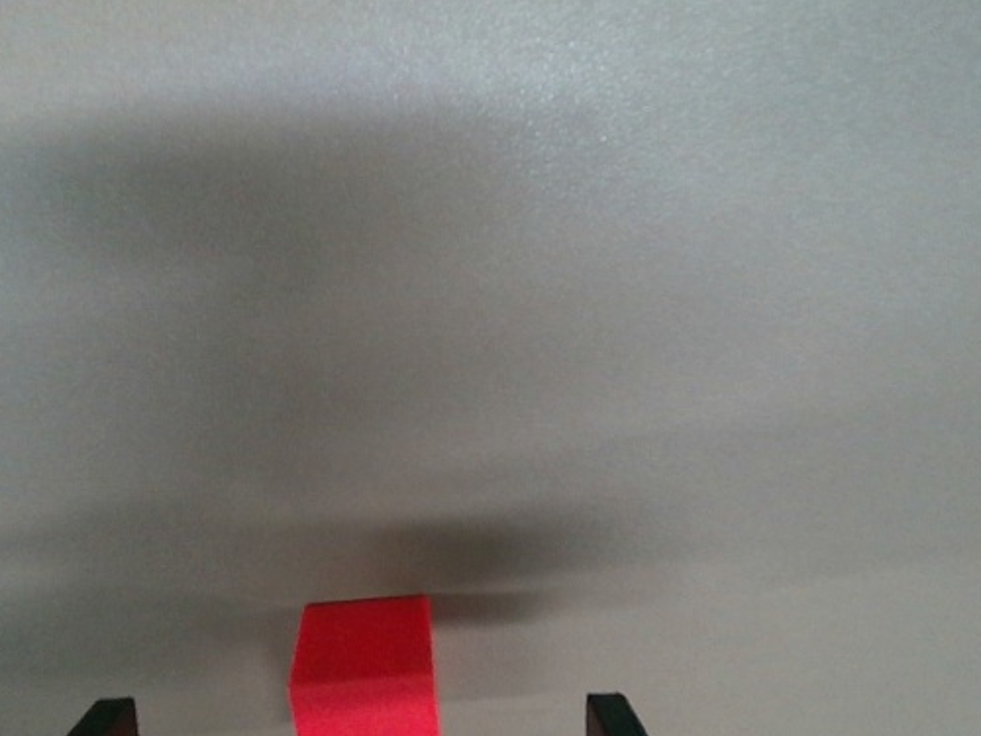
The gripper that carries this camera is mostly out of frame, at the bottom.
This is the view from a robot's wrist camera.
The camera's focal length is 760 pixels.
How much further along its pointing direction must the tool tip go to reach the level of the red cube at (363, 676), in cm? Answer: roughly 1.8 cm
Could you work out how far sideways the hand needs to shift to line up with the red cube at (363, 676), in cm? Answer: 0.1 cm left
